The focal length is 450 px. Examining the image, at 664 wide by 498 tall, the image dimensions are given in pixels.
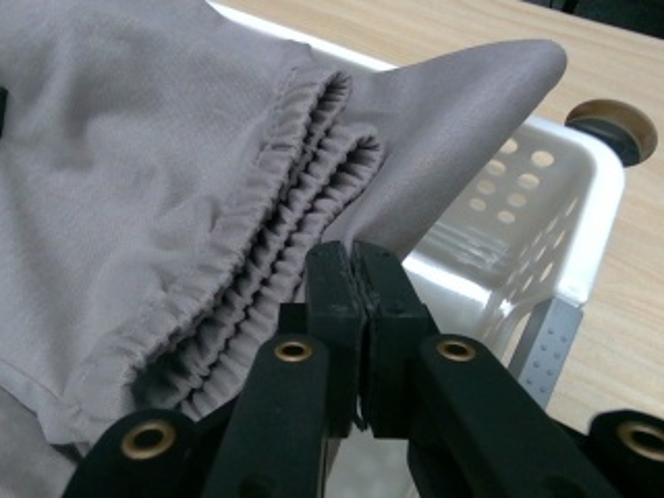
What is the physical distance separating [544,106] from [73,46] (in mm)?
261

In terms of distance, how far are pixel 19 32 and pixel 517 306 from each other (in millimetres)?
228

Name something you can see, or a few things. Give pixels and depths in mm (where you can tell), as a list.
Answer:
- gathered elastic band (283,208)
- cloth (104,175): 194 mm

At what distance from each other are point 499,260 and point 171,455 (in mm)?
217

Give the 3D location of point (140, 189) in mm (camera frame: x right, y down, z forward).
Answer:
(-84, -26, 193)

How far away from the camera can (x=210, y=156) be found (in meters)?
0.193

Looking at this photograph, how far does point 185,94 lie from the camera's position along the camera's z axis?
0.194 m

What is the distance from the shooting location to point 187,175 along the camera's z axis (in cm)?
19.3

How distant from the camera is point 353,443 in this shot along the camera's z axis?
0.696 feet

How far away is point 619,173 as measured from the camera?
170 millimetres

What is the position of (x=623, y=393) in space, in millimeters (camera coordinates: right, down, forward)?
(135, 67, 217)

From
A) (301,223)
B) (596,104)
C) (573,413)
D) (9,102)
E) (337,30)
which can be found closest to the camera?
(301,223)

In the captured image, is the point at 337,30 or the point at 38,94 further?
the point at 337,30

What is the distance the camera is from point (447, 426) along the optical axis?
6.1cm

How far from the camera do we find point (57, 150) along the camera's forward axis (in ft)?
0.626

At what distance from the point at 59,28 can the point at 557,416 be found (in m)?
0.276

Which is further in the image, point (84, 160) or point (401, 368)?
point (84, 160)

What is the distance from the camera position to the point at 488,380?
0.213 ft
